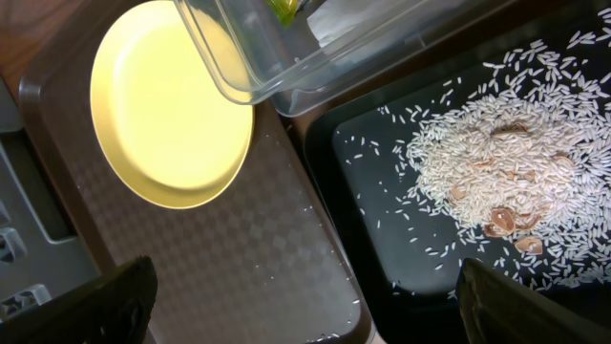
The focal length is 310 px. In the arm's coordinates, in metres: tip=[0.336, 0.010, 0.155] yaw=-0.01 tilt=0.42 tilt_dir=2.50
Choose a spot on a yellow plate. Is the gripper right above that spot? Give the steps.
Yellow plate: pixel (175, 132)
Where the gripper would land: (374, 180)
Error right in the image ≈ -0.193 m
Error up in the image ≈ 0.033 m
Image right, in the arm's axes = (cos(yaw), sin(yaw)) = (cos(-0.01), sin(-0.01)) = (1.000, -0.010)
Image up, in the arm's axes = (-sin(yaw), cos(yaw)) = (0.010, 1.000)
Move = error right × image right + error up × image up = -0.193 × (1.000, -0.010) + 0.033 × (0.010, 1.000) = (-0.193, 0.035) m
New position = tip + move = (0.336, 0.010) + (-0.193, 0.035) = (0.143, 0.045) m
Distance to move = √((-0.193)² + 0.035²) = 0.196 m
Lined up (within 0.02 m)? 0.196 ≥ 0.02, so no
